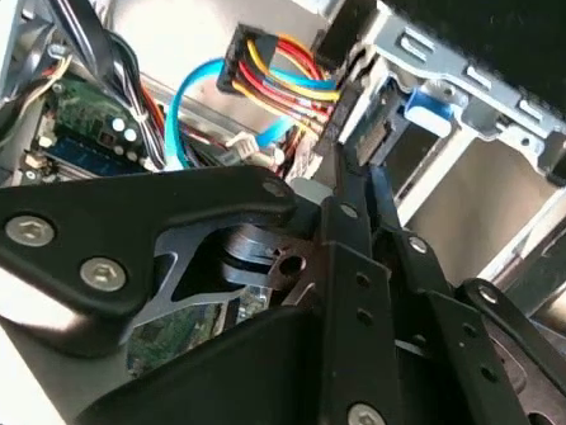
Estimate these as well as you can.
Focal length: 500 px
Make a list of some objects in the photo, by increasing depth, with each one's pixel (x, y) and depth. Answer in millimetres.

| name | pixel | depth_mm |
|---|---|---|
| blue plastic latch | [421, 109] | 172 |
| blue flat cable | [278, 130] | 287 |
| green circuit board | [80, 108] | 328 |
| green circuit board | [159, 341] | 440 |

